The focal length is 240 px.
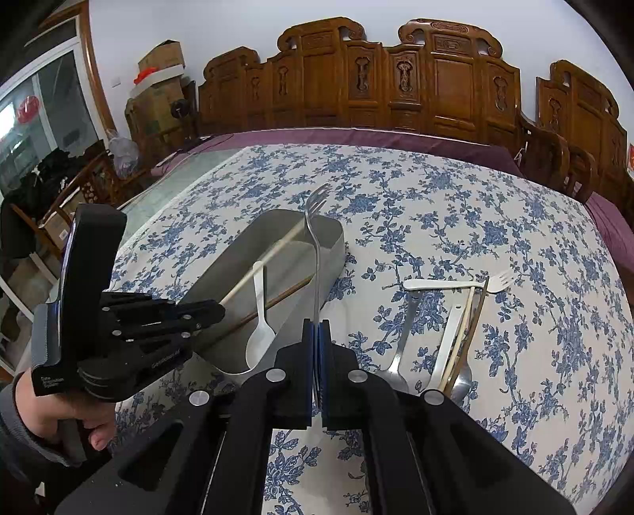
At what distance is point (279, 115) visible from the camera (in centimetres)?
126.3

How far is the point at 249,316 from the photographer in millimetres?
267

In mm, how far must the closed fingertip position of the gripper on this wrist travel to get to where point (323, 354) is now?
35

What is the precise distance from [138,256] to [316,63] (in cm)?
129.8

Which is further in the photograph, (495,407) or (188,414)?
(495,407)

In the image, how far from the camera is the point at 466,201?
0.37 m

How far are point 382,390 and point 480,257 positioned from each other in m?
0.30

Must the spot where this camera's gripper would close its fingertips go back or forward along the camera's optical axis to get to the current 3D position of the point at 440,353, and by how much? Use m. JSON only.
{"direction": "forward", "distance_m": 0.060}

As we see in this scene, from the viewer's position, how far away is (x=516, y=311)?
0.21m

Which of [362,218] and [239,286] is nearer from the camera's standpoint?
[239,286]

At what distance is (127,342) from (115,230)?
0.233 ft

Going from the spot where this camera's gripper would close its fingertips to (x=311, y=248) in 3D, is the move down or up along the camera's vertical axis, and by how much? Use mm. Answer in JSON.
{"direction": "up", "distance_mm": 63}

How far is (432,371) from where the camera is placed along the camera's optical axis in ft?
0.61

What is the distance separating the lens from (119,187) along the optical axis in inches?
47.40

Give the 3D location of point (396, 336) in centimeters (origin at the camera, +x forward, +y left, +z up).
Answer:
(23.2, -8.1, -7.0)

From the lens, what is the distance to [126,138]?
3.989 ft

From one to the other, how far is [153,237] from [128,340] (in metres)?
0.39

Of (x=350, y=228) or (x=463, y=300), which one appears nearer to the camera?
(x=463, y=300)

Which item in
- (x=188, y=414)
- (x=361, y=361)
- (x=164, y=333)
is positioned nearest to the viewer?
(x=188, y=414)

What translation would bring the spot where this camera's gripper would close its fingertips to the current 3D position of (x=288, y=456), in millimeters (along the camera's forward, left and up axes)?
(34, 25, -127)

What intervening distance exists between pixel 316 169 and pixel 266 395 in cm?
51.9

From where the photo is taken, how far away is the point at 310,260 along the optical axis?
1.038 ft

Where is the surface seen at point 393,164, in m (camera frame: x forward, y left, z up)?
(0.497, -0.175, 0.233)

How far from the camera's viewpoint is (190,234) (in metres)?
0.42

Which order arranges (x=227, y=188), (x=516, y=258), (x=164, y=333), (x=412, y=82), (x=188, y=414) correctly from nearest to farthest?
1. (x=188, y=414)
2. (x=164, y=333)
3. (x=516, y=258)
4. (x=227, y=188)
5. (x=412, y=82)

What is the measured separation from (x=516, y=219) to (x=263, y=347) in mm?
454

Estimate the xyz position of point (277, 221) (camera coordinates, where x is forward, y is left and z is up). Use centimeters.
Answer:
(33.0, 5.2, 6.3)
